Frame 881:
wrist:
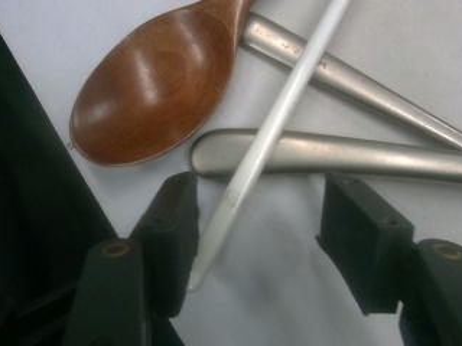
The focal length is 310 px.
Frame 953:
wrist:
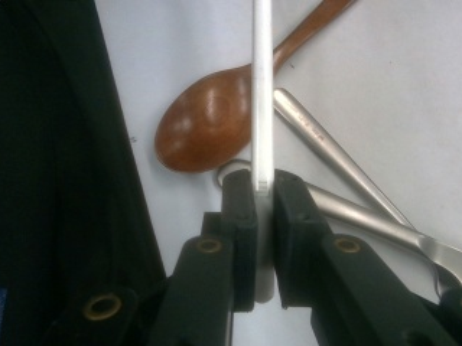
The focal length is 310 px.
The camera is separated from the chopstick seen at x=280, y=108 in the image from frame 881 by 0.107 metres.
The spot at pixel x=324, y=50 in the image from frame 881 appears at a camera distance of 0.113 metres.
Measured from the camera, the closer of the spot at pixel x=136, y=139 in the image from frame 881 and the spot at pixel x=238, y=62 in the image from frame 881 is the spot at pixel x=136, y=139 in the image from frame 881.
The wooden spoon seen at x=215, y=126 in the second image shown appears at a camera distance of 0.148 metres.
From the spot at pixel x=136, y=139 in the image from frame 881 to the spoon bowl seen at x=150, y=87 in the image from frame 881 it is 0.017 metres.
